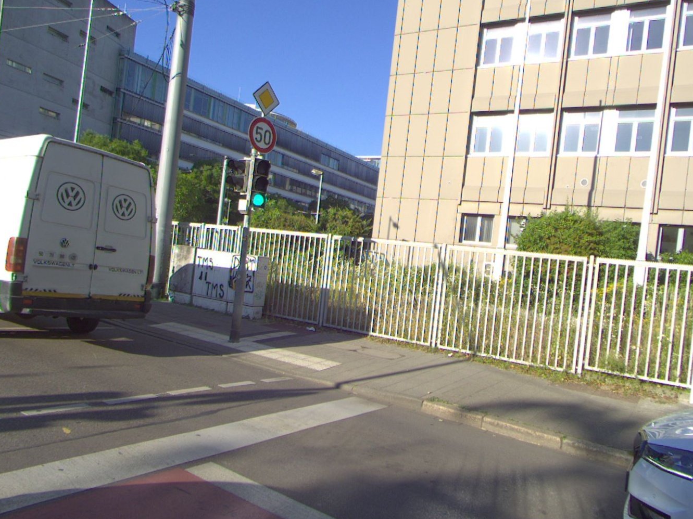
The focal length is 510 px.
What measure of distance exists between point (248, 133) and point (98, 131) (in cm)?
5619

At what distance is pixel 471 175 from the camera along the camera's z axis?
2725cm

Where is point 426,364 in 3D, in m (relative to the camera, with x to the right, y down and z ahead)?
(1.32, 1.65, 8.28)

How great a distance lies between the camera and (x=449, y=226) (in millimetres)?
27640

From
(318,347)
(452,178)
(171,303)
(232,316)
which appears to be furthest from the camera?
(452,178)

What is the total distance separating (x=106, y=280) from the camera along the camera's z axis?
6971mm

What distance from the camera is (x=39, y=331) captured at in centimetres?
797

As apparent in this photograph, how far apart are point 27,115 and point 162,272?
52.0 metres

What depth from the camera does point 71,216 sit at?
21.6 feet

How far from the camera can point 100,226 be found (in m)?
6.88

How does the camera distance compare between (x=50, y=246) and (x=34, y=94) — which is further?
(x=34, y=94)

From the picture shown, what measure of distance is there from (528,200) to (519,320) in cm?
1782

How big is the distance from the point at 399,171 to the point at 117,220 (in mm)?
23670

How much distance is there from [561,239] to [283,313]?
702 centimetres

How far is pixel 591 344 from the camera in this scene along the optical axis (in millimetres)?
8282

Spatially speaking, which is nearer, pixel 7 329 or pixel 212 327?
pixel 7 329

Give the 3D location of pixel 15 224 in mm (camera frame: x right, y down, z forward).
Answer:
(-3812, -388, 6245)

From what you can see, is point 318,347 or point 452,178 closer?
point 318,347

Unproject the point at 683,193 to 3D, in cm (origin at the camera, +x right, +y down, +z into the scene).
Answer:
(1485, -281, 2175)

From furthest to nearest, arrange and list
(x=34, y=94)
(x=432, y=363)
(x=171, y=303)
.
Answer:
(x=34, y=94), (x=171, y=303), (x=432, y=363)

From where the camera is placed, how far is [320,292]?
11.2m

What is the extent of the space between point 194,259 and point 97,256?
576 cm

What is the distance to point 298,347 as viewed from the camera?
893 centimetres
